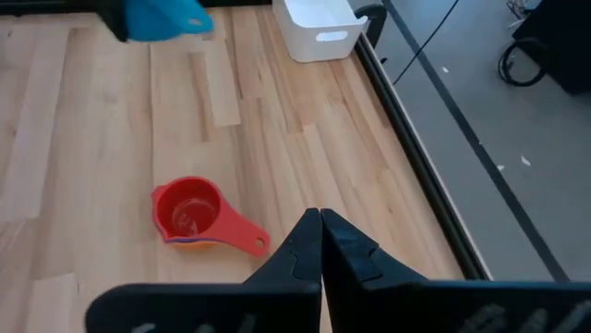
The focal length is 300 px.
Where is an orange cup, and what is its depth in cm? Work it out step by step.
Position in the image: (181, 241)
Edge pixels: (207, 243), (216, 186)
Size in pixels = √((216 − 207)² + (243 − 186)²) = 58 px
Real size ≈ 6.7 cm
Distance from the camera = focal length × real size ÷ size in pixels = 300 × 6.7 ÷ 58 = 34.7 cm
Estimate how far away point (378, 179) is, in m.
0.459
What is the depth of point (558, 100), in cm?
188.3
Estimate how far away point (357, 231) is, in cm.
8.5
